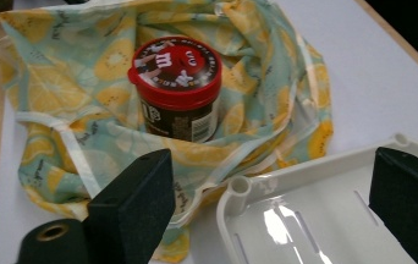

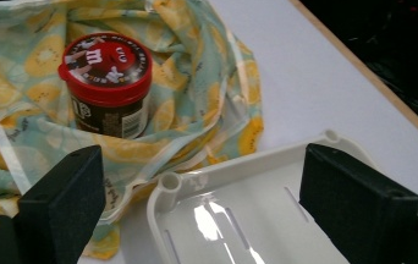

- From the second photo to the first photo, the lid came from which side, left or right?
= left
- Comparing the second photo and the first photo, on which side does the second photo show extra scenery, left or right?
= right
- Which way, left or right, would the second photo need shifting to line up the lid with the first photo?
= right
